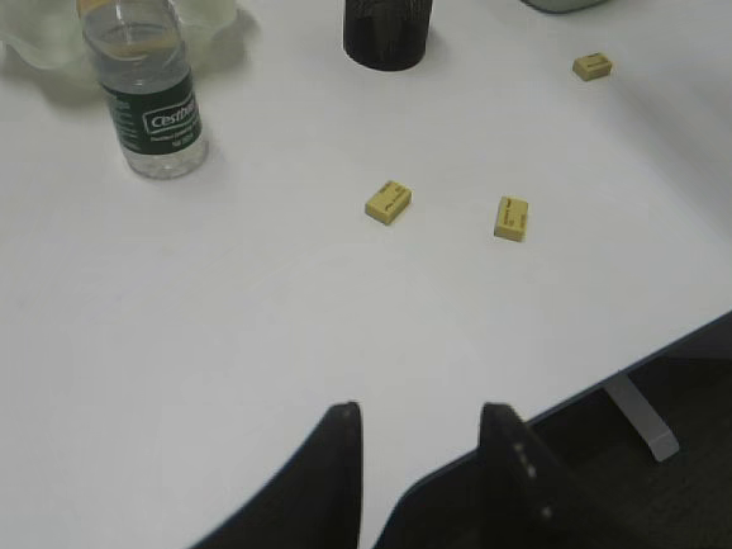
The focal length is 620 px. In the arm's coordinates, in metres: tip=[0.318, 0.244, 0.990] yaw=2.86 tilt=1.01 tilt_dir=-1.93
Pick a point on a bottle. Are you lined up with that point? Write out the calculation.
Bottle: at (136, 45)
Where the gripper would land if it went straight down: below the image
Gap right in the image: about -0.154 m
Gap up in the image: about 0.295 m
Image right, in the arm's axes = (cos(yaw), sin(yaw)) = (cos(2.86), sin(2.86)) = (-0.961, 0.278)
Image up, in the arm's axes = (-sin(yaw), cos(yaw)) = (-0.278, -0.961)
Move = gap right * image right + gap up * image up = -0.154 * (-0.961, 0.278) + 0.295 * (-0.278, -0.961) = (0.066, -0.326) m
New position = tip + move = (0.318, 0.244) + (0.066, -0.326) = (0.384, -0.082) m
Distance to move = sqrt(0.066^2 + (-0.326)^2) = 0.333 m
Lined up (within 0.02 m)? 0.333 >= 0.02, so no
